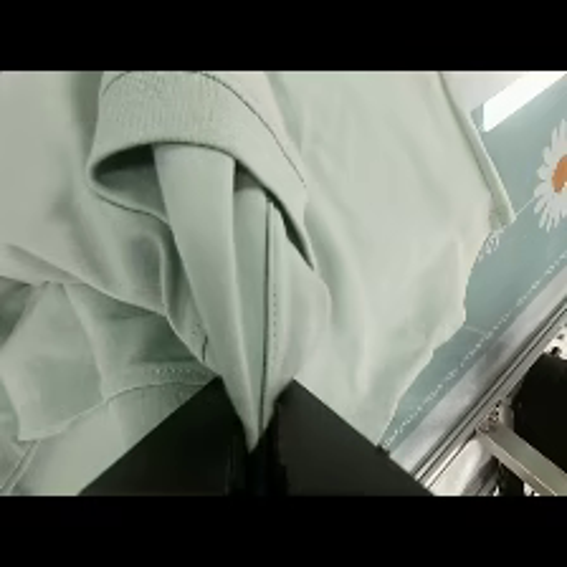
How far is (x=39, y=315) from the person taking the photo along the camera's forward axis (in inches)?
10.63

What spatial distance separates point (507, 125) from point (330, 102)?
0.245 m

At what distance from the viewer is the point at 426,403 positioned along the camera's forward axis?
571 millimetres

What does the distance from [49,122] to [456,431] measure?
1.703 feet

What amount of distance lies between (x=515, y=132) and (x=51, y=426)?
46.0 cm

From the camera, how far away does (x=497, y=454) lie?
0.628m

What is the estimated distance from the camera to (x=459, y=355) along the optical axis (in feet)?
1.936

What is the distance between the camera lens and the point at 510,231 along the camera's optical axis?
58.9cm

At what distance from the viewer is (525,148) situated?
0.562 m

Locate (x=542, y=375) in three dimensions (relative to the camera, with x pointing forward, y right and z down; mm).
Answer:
(672, 308, 91)

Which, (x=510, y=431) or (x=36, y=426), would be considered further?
(x=510, y=431)

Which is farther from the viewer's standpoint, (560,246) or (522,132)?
(560,246)

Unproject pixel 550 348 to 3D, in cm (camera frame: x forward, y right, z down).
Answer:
(71.5, 33.7, 6.4)

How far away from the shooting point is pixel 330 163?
0.371 m

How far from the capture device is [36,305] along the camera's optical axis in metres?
0.268

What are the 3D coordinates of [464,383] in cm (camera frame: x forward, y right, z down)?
(61.6, 20.3, 9.1)

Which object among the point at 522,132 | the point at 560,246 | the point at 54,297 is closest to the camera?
the point at 54,297

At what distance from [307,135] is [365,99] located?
0.165 ft

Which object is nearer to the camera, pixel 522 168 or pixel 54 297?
pixel 54 297

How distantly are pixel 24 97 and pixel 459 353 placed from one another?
47.0cm

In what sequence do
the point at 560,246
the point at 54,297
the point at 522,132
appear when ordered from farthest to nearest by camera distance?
the point at 560,246 → the point at 522,132 → the point at 54,297

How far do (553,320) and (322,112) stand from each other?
49.9cm

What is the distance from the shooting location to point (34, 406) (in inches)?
11.12
